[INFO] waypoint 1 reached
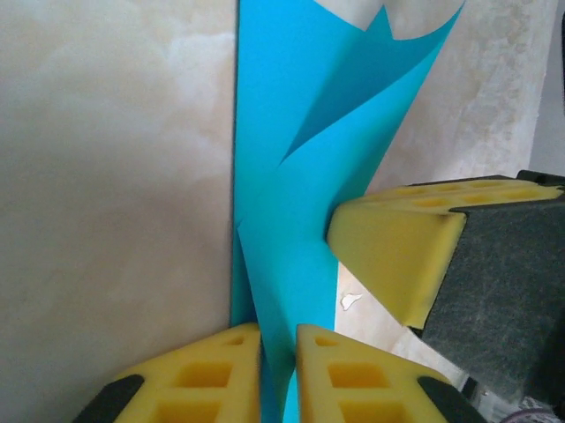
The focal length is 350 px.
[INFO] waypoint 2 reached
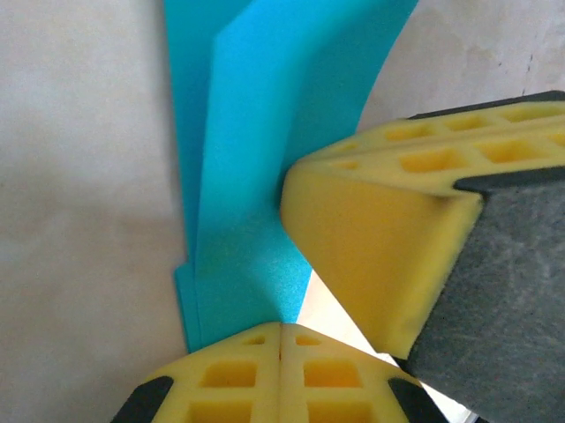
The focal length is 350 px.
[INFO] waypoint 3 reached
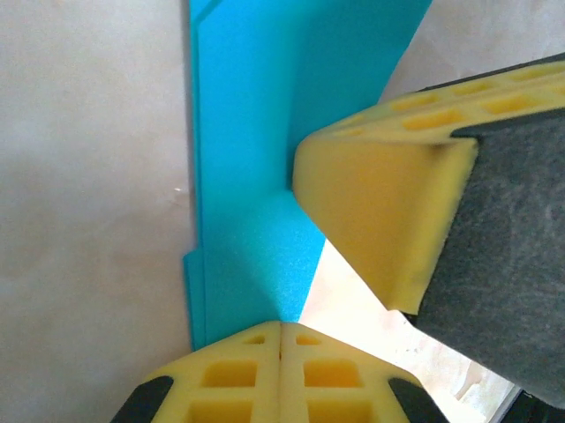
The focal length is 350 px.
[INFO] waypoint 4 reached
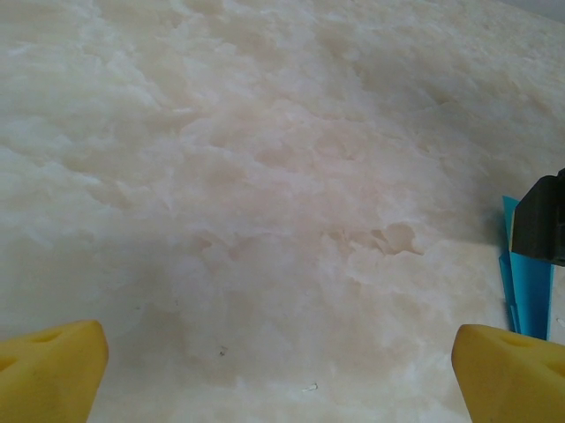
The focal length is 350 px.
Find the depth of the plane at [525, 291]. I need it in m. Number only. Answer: 0.27
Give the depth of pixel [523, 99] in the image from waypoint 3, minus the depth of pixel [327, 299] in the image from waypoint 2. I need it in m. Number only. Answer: -0.04
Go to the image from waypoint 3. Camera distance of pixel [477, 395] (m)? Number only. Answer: 0.22
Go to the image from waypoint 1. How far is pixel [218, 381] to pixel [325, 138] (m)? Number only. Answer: 0.07
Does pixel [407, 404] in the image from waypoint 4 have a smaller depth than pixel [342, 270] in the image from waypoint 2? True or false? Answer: False.
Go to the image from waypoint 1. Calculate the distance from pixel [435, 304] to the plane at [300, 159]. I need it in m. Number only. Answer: 0.05
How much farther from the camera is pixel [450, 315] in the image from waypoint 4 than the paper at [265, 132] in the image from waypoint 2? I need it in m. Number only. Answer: 0.19
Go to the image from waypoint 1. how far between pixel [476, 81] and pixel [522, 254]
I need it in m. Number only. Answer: 0.17
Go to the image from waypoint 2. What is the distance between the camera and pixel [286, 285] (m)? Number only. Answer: 0.09
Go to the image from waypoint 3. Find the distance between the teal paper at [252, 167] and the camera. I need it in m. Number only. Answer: 0.08
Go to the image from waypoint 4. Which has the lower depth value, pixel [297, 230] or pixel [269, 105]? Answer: pixel [297, 230]
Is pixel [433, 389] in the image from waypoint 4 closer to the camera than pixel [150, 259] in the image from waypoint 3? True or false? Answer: False.
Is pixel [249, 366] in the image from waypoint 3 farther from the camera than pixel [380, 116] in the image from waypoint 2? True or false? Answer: False.
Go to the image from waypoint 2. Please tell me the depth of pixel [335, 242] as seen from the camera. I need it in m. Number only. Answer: 0.07
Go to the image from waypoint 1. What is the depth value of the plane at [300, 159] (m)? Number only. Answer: 0.10
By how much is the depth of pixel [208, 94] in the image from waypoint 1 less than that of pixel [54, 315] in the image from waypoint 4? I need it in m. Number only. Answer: 0.11
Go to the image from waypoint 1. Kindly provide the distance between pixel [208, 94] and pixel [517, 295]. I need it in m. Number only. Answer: 0.09
